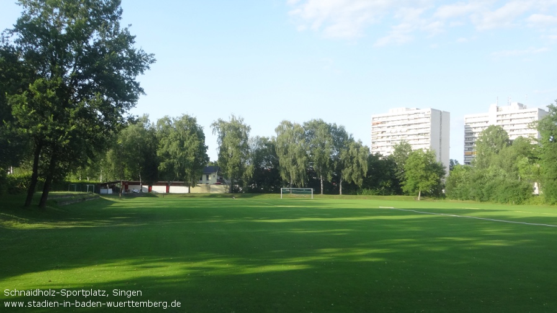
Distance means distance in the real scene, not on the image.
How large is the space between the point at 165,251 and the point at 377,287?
735 cm

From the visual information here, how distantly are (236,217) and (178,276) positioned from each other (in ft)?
66.3

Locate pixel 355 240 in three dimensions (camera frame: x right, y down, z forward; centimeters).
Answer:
(316, 343, 1709)

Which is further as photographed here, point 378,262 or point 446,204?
point 446,204

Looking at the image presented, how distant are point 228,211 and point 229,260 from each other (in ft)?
82.1

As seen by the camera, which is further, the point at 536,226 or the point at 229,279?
the point at 536,226

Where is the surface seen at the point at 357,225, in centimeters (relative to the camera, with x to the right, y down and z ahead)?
(454, 399, 2397)

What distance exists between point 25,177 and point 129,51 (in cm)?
2272

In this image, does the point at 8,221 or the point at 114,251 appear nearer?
the point at 114,251

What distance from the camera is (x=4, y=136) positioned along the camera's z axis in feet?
72.6

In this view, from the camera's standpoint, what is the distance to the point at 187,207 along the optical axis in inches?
1745

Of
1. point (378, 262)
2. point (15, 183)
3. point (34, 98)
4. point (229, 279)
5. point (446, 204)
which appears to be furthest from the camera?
point (446, 204)

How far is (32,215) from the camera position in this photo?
26.9m

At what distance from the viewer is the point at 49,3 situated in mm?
27578

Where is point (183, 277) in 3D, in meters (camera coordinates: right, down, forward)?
(-2.16, 2.76, 9.53)

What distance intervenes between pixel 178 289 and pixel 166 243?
713 cm

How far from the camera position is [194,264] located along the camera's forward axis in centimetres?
1112

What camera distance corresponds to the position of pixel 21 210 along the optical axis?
1074 inches

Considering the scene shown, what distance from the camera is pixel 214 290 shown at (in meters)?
8.37

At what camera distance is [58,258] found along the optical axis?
12.1 metres

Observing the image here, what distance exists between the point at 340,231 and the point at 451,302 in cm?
1279

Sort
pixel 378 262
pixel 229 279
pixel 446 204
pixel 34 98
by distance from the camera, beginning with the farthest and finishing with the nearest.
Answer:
pixel 446 204 > pixel 34 98 > pixel 378 262 > pixel 229 279

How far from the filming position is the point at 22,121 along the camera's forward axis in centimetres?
2383
